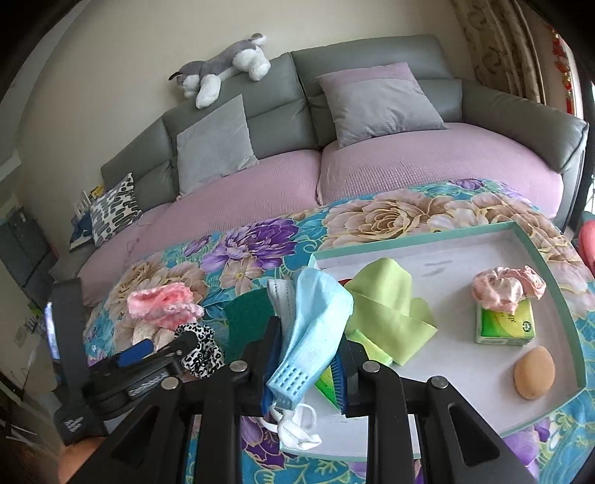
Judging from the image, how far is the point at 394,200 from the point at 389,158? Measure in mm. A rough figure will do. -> 215
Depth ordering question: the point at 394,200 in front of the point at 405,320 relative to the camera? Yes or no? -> no
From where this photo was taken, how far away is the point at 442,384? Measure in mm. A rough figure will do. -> 60
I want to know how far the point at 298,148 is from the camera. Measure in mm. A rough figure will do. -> 893
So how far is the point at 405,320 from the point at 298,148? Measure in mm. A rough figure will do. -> 895
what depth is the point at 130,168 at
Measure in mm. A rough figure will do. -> 1066
